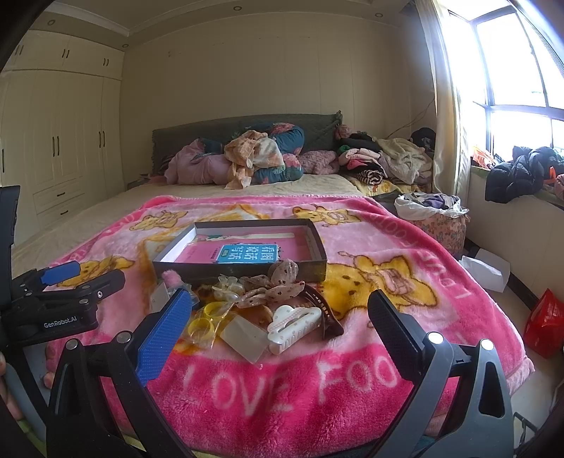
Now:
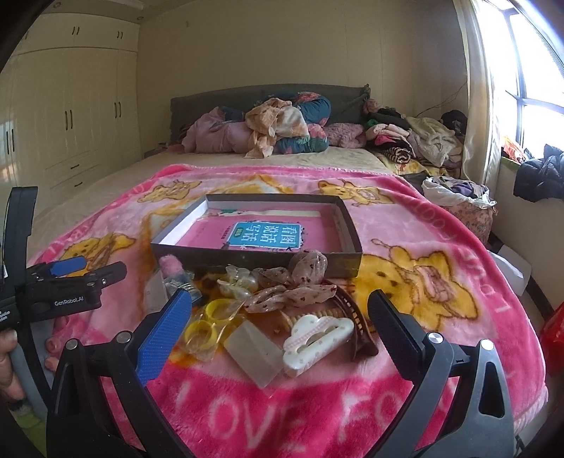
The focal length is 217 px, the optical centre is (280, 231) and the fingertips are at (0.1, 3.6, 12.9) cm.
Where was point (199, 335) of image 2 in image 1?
[200, 329]
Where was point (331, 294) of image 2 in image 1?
[301, 288]
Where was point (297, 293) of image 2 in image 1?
[275, 290]
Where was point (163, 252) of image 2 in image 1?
[164, 268]
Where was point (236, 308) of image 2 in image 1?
[228, 307]
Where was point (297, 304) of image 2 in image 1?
[276, 300]
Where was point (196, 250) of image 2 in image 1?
[192, 265]
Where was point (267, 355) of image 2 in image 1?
[255, 337]
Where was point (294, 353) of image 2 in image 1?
[275, 332]
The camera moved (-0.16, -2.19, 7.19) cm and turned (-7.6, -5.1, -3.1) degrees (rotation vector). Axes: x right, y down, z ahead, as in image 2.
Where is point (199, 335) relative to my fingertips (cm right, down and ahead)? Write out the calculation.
Same point in image 1: (200, 329)
Lens distortion: large, but it has little effect on this depth
Corrected for the turn = (200, 329) rotated by (7.6, 5.1, 3.1) degrees = (220, 290)
Parallax in y = 290 - 335 = -45 px
Pixels from centre = 290 - 231 = 59 px
Depth = (focal length * move down - pixels from centre * move ahead) / parallax = (217 * (-2.19) - 59 * 7.19) / (-45) = (-475.23 - 424.21) / (-45) = -899.44 / (-45) = 20.0 cm
Right of the camera ≈ -8.6 cm
Down from the camera ≈ 11.1 cm
From the fingertips = (right, down, depth) - fingertips = (-8.6, 11.1, 20.0) - (0.1, 3.6, 12.9) = (-8.7, 7.5, 7.1) cm
If I closed now, would that point be between the fingertips? no
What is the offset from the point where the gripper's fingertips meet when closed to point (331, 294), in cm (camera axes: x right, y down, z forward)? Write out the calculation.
Same point in image 1: (301, 288)
Lens distortion: small
Corrected for the turn = (301, 288) rotated by (7.6, 5.1, 3.1) degrees = (318, 260)
Parallax in y = 260 - 294 = -34 px
Pixels from centre = 260 - 231 = 29 px
Depth = (focal length * move down - pixels from centre * move ahead) / parallax = (217 * (-2.19) - 29 * 7.19) / (-34) = (-475.23 - 208.51) / (-34) = -683.74 / (-34) = 20.1 cm
Right of the camera ≈ 5.0 cm
Down from the camera ≈ 6.1 cm
From the fingertips = (right, down, depth) - fingertips = (5.0, 6.1, 20.1) - (0.1, 3.6, 12.9) = (4.9, 2.5, 7.2) cm
If I closed now, would that point be between the fingertips? no
